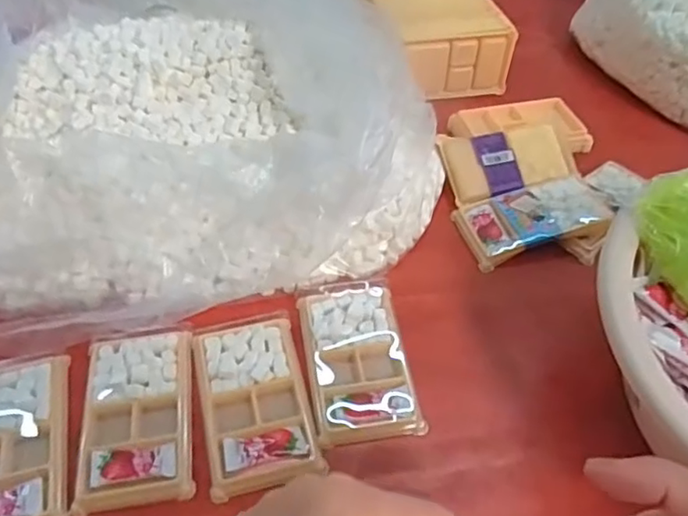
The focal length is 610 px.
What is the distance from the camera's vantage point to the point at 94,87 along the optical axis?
578 millimetres

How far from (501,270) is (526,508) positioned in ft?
0.71

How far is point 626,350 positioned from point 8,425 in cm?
42.2

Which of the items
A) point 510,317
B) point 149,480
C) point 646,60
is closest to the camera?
point 149,480

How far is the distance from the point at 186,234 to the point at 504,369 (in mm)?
295

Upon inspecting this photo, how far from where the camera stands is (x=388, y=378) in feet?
1.54

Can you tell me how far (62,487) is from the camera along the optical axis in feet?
1.35

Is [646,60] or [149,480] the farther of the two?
[646,60]

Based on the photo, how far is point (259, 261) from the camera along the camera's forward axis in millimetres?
539

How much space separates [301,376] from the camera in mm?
473

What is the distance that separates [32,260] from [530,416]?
0.42m

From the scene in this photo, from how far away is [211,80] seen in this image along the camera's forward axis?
62.1 cm

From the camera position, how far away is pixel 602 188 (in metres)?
0.61

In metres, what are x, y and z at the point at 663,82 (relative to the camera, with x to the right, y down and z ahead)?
(0.361, -0.199, 0.690)

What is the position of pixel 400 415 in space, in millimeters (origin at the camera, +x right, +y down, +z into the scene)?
(42, 116, 449)

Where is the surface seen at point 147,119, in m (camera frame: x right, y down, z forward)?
(-0.187, -0.131, 0.579)

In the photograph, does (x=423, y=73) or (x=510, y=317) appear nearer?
(x=510, y=317)

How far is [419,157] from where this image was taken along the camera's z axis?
23.10 inches

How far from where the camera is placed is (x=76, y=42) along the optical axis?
0.59 m

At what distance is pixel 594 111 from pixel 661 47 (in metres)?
0.10

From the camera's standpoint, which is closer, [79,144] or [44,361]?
[44,361]

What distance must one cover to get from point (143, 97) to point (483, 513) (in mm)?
467

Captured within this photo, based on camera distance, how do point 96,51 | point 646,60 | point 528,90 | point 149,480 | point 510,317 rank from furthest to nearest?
point 528,90
point 646,60
point 96,51
point 510,317
point 149,480
